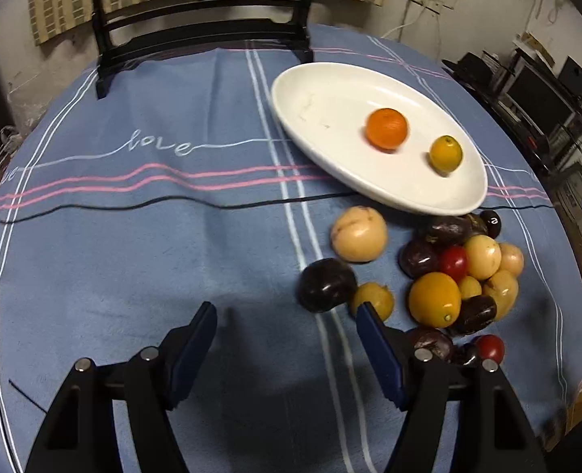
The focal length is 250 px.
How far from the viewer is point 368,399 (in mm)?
125

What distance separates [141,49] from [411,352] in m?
0.507

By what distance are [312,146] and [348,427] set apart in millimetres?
191

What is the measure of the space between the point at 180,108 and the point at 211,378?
264mm

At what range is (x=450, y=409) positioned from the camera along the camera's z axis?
0.396ft

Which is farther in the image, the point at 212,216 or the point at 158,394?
the point at 212,216

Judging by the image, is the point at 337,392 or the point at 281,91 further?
the point at 281,91

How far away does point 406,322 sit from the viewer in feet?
0.514

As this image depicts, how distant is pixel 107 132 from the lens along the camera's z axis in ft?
0.665

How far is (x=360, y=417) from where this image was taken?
11.9 centimetres

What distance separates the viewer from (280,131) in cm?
23.1

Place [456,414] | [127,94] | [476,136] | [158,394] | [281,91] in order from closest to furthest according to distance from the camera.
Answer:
[158,394], [456,414], [281,91], [127,94], [476,136]

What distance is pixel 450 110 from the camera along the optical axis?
0.325 meters

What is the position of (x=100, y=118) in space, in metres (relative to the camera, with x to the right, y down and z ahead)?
(-0.236, -0.149, 0.215)

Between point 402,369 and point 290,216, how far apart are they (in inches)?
5.43

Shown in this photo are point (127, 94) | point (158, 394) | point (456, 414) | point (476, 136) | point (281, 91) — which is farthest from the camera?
point (476, 136)

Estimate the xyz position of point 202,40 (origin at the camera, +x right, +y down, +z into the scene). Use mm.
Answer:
(-146, -334, 302)

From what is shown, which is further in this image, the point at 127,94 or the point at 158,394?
the point at 127,94

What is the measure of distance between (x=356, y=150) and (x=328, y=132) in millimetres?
34

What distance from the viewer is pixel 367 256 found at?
16.3cm

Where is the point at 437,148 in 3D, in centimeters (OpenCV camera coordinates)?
(15.2, -9.1, 21.4)

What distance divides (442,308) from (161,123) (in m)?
0.297

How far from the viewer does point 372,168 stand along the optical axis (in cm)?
21.5
